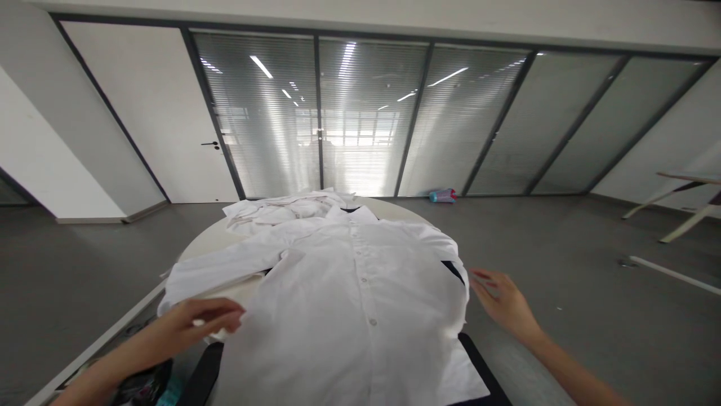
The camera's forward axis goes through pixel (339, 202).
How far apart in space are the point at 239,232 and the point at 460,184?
276.8cm

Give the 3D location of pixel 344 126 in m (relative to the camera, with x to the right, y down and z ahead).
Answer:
(0.145, -2.866, 5.039)

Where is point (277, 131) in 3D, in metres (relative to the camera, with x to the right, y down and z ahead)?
(-1.218, -1.861, 3.486)

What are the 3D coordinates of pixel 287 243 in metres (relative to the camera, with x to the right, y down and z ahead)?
(-0.149, 0.154, 0.515)

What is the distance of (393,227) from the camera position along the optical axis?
0.59 metres

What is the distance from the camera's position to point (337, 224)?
0.61 meters

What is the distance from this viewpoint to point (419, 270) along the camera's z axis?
41.7cm

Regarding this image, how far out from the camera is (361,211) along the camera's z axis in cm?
67.3

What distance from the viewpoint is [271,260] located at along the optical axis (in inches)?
17.21

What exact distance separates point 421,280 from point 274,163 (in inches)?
125.86

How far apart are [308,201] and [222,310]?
53.0 centimetres

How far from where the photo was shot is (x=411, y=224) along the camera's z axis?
23.81 inches

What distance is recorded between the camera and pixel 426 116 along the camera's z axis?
2181 mm

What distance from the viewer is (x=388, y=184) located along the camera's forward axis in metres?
2.59

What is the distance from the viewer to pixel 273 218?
650mm

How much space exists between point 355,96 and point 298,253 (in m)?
5.17
